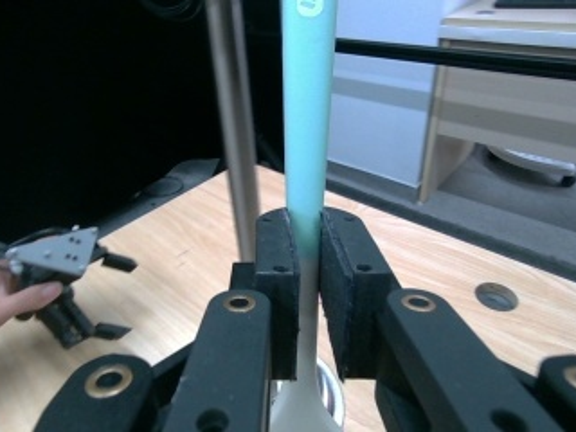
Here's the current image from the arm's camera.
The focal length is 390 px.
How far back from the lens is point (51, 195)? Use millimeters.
1505 millimeters

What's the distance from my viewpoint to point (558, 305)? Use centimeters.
49.5 centimeters

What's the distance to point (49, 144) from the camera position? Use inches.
56.5 inches

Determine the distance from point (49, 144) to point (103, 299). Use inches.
45.8 inches

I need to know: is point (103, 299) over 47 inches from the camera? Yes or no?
no

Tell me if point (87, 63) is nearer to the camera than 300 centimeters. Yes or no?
yes

